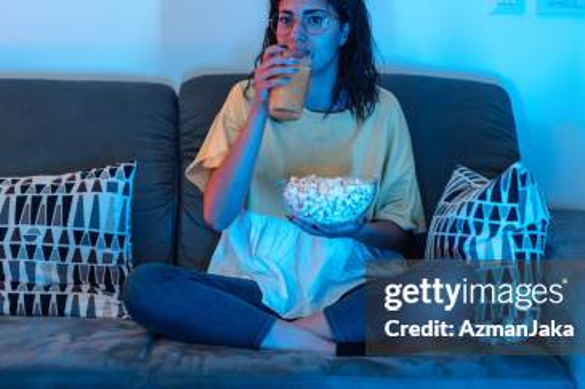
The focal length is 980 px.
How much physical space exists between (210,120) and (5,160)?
1.55 ft

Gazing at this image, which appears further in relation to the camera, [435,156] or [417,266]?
[435,156]

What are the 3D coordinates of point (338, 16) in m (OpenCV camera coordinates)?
(0.10, -0.38, 2.10)

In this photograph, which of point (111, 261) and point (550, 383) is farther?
point (111, 261)

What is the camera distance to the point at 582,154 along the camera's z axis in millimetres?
2553

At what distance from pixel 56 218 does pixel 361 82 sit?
71cm

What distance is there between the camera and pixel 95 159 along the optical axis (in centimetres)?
222

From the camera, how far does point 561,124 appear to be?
255 cm

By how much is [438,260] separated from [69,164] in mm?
866

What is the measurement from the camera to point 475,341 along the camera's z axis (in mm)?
1796

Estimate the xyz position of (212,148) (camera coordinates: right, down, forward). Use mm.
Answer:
(-168, -97, 2057)

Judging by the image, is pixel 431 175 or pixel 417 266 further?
pixel 431 175

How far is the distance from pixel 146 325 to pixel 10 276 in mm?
407

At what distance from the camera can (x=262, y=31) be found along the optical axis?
2499 millimetres

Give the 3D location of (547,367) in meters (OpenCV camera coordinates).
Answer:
(0.44, 0.30, 1.69)

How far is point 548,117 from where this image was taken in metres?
2.55

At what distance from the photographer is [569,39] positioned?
252cm

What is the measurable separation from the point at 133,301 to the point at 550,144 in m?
1.27

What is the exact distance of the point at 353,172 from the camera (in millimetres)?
2065

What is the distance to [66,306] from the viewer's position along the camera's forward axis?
203 centimetres

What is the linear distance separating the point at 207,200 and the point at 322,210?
0.32 meters
